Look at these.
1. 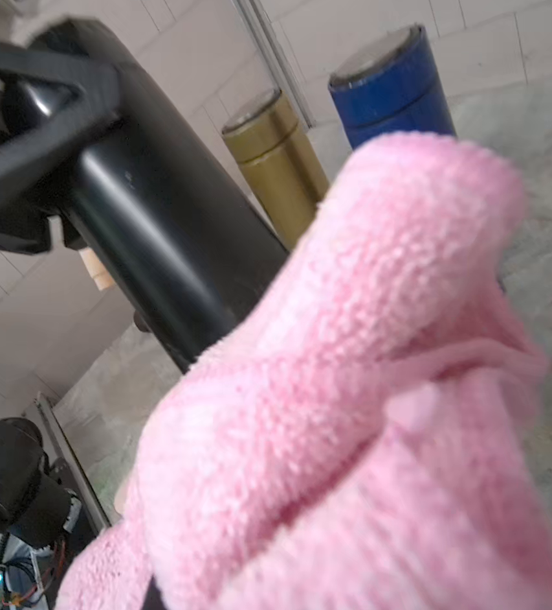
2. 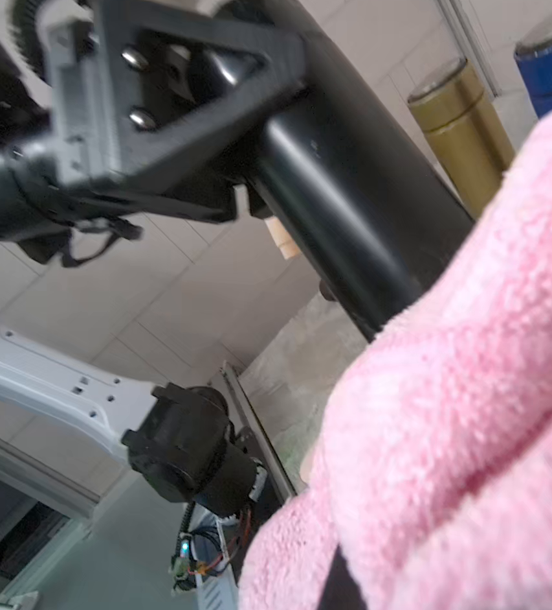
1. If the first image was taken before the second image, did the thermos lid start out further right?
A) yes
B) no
B) no
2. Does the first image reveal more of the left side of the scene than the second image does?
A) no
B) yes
A) no
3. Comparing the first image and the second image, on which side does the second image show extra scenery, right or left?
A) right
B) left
B) left
